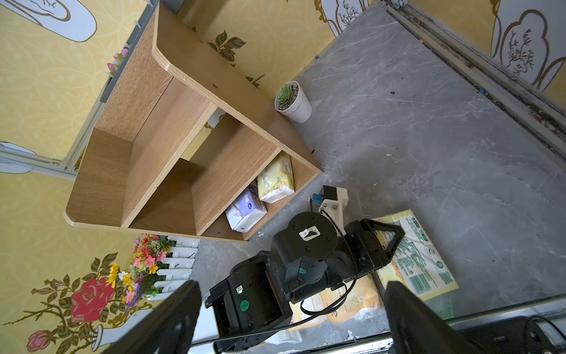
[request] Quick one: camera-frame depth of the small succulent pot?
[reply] 0.557 m
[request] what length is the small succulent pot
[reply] 0.111 m
